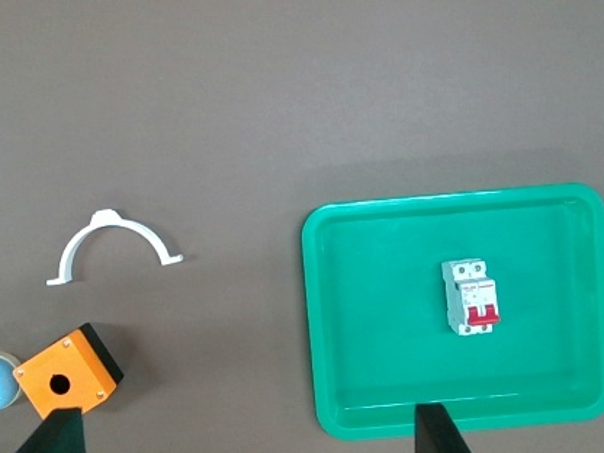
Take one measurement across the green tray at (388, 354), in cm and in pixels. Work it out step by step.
Actual size: about 26.1 cm
Opposite edges: (450, 195), (470, 429)
Size in pixels = sqrt((470 - 450)^2 + (429 - 195)^2) = 235 px
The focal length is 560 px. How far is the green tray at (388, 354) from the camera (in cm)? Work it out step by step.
Distance from the camera = focal length * actual size / size in pixels = 560 * 26.1 / 235 = 62.2 cm
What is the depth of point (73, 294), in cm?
63.7
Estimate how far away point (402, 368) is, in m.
0.641
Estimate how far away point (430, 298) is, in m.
0.637
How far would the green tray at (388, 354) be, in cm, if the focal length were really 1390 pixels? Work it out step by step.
Distance from the camera = focal length * actual size / size in pixels = 1390 * 26.1 / 235 = 154.4 cm
